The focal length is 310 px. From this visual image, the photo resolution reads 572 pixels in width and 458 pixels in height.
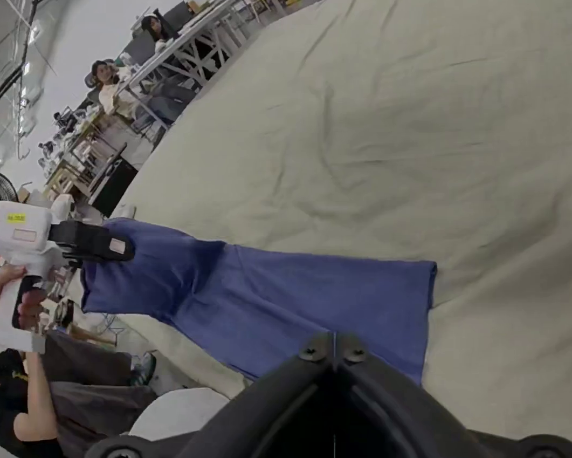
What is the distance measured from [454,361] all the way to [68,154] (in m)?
5.37

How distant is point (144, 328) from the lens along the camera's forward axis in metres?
0.52

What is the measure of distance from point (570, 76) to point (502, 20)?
24.1cm

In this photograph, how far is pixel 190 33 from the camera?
3.817 ft

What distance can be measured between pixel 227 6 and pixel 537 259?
1.68 meters

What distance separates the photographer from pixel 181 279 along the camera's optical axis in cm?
42.4

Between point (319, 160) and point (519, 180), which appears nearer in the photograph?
point (519, 180)

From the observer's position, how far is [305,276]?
0.37 meters

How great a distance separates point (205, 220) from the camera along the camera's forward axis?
595 millimetres

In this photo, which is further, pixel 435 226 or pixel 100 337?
pixel 100 337

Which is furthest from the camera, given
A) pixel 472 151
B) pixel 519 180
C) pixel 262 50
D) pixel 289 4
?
pixel 289 4

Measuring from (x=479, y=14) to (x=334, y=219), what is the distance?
21.85 inches

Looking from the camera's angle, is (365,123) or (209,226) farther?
(209,226)

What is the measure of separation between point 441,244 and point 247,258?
259mm

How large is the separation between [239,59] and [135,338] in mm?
1464

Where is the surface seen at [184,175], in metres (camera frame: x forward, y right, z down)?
(0.789, -0.274, -0.139)

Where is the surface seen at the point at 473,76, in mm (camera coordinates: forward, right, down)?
(375, 287, -236)

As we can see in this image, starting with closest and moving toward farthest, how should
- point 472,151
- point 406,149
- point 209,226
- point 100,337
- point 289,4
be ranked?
point 472,151, point 406,149, point 209,226, point 100,337, point 289,4

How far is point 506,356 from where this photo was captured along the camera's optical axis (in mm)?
198

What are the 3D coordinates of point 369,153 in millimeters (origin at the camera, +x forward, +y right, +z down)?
(424, 120, -110)

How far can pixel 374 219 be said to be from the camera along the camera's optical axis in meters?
0.36

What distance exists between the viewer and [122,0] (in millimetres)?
7561

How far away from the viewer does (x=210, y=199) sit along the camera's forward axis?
62.7 centimetres
